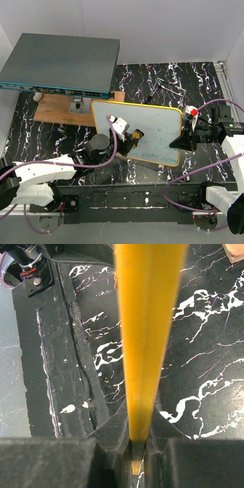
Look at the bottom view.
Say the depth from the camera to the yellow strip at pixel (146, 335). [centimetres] 4.9 centimetres
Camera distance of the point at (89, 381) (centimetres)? 38.0 centimetres
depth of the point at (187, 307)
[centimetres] 34.0 centimetres
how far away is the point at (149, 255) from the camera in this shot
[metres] 0.037 metres
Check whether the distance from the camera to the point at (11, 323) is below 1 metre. yes
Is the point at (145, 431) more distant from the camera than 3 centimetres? yes
